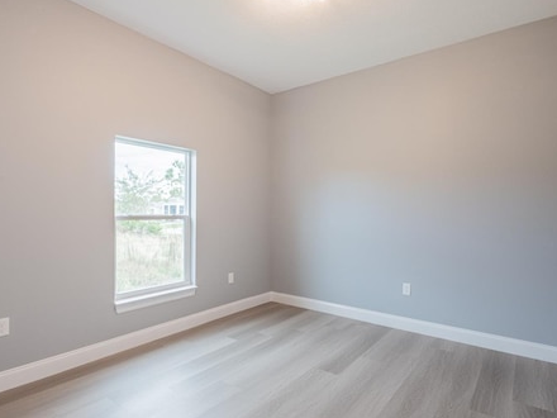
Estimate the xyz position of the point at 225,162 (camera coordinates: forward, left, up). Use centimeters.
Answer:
(383, 59, 54)

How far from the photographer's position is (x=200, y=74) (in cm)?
351

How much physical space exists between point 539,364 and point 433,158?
1872mm

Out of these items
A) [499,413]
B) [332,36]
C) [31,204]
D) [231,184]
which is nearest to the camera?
[499,413]

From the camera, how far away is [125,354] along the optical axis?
9.26 feet

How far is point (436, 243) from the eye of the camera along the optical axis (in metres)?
3.12

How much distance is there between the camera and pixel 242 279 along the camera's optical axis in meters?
4.05

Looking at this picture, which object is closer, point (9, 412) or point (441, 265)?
point (9, 412)

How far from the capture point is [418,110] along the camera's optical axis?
3.21m

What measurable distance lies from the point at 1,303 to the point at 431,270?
11.2 ft

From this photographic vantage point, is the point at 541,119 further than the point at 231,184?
No

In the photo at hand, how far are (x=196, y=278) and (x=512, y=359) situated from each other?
115 inches

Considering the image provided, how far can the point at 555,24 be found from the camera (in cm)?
252

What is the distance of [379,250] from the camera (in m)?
3.49

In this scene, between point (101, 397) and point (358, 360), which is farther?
point (358, 360)

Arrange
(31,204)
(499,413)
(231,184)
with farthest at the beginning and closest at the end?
(231,184) → (31,204) → (499,413)

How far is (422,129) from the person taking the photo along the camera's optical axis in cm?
319

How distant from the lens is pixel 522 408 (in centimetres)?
198

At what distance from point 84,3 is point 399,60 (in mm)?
2831

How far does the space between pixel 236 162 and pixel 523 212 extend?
2.89 meters

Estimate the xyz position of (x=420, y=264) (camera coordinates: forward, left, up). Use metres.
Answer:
(3.21, -1.40, -0.54)

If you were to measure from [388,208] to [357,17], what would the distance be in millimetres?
1803

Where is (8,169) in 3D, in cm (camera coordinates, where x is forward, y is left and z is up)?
(227, 180, 27)
